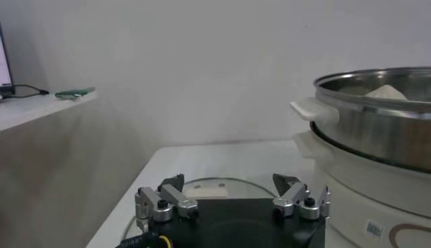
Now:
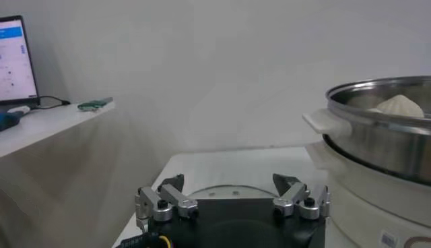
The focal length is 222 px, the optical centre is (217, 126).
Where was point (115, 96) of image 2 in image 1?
[97, 86]
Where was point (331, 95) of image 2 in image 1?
[319, 84]
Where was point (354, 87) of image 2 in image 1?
[342, 77]
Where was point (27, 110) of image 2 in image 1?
[1, 98]
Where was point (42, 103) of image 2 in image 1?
[16, 92]
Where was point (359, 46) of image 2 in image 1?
[347, 39]
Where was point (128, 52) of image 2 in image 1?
[111, 40]
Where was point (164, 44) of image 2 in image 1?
[150, 32]
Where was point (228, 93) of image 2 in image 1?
[216, 84]
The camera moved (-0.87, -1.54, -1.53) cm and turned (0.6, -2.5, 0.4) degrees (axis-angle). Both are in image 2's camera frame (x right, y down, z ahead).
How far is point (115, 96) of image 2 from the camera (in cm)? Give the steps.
In image 1: (97, 86)
Lens distortion: small
Without the rotation = (97, 86) rotated by (-0.6, 2.5, -0.4) degrees = (109, 90)
Disparity in x = 109 − 115 = -6 px, too small to triangulate
Depth by eye ≈ 71.6 cm
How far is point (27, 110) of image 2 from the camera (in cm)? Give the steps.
In image 1: (1, 98)
Lens distortion: small
Without the rotation = (1, 98) rotated by (-0.6, 2.5, -0.4) degrees = (19, 103)
Disparity in x = 19 − 27 = -8 px, too small to triangulate
Depth by eye ≈ 55.3 cm
